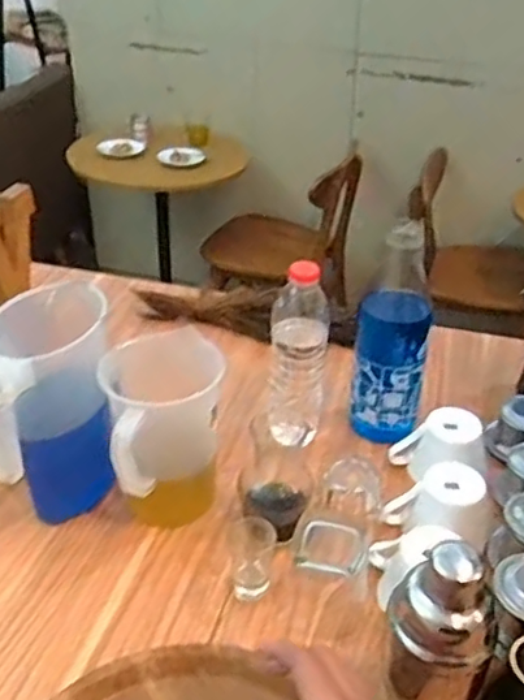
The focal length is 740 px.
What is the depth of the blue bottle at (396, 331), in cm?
82.8
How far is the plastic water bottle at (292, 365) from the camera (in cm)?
81.9
